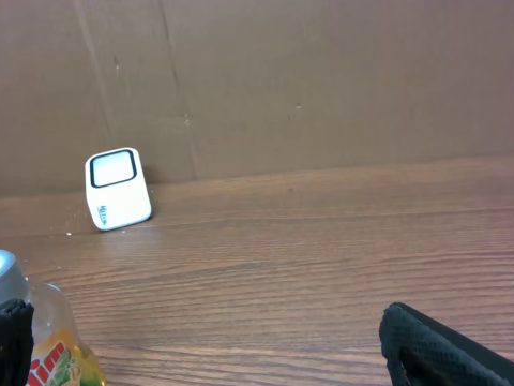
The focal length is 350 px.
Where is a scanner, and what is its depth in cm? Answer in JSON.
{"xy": [117, 188], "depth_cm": 52.6}
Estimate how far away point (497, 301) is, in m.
0.306
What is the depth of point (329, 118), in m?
0.577
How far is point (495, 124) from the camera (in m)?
0.540
